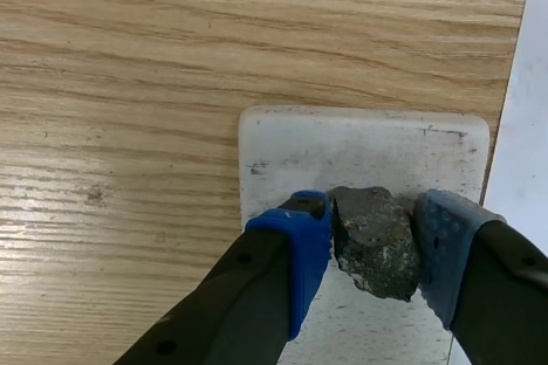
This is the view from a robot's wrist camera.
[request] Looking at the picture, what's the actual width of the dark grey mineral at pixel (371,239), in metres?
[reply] 0.023 metres
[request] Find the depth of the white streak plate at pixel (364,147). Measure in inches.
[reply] 4.4 inches
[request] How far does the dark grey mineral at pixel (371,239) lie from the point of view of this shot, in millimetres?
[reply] 121 millimetres
